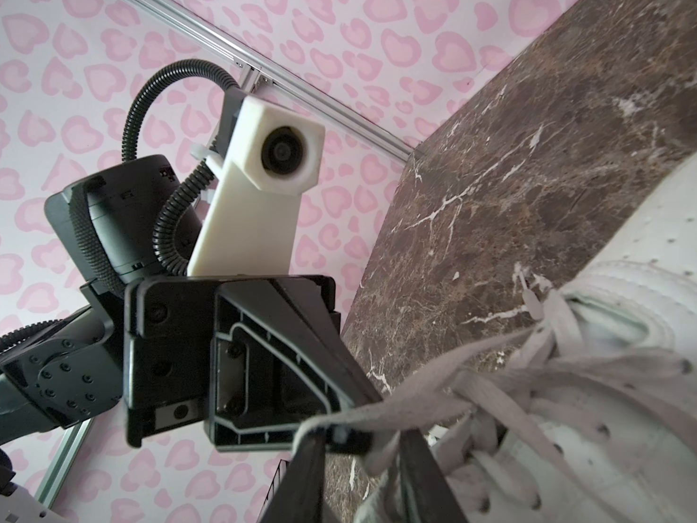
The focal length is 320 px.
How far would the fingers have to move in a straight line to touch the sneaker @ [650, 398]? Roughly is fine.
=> That's about 0.08 metres.
